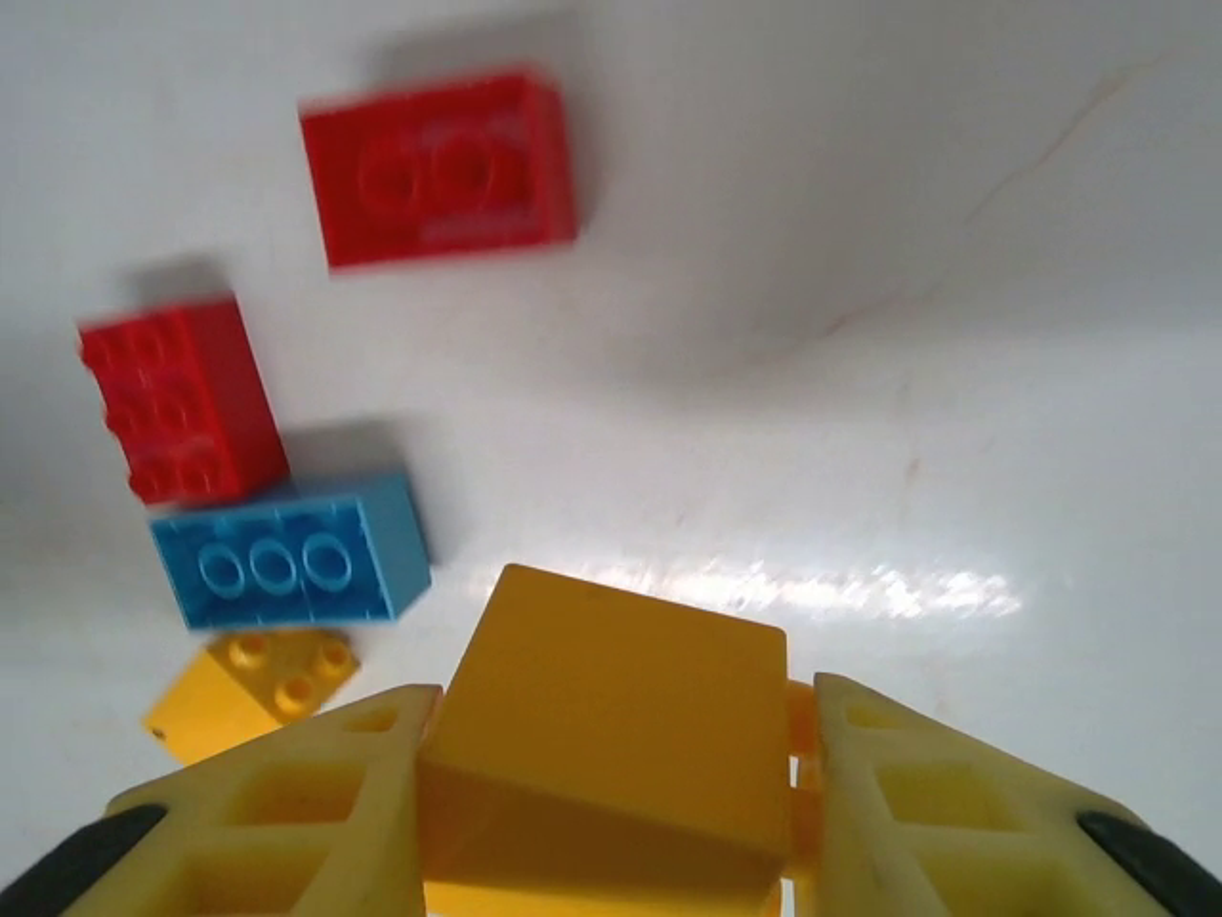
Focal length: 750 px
is the blue lego thinner than 5 centimeters across -> Yes.
I want to know how far the blue lego is from the camera. [cm] Reply in plain English. -> 17.9 centimeters.
How big is the blue lego along its longest side, in cm? Reply in plain English. -> Approximately 6.7 centimeters.
